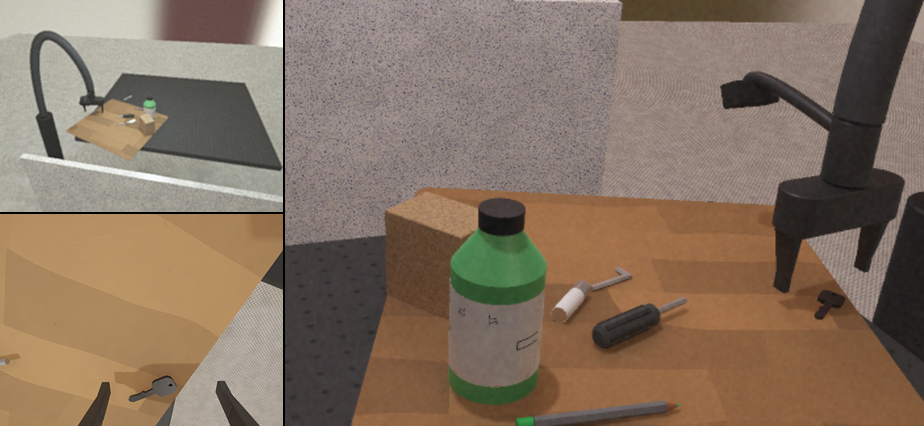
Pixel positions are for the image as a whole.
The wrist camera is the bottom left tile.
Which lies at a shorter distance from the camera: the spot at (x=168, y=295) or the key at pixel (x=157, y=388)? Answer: The spot at (x=168, y=295)
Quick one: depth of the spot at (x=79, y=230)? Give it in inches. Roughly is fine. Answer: About 5in
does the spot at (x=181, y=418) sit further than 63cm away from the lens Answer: Yes
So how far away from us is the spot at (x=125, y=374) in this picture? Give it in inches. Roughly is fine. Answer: About 7in
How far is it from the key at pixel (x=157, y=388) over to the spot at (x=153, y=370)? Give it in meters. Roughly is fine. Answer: About 0.02m
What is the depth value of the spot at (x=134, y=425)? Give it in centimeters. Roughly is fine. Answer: About 21cm
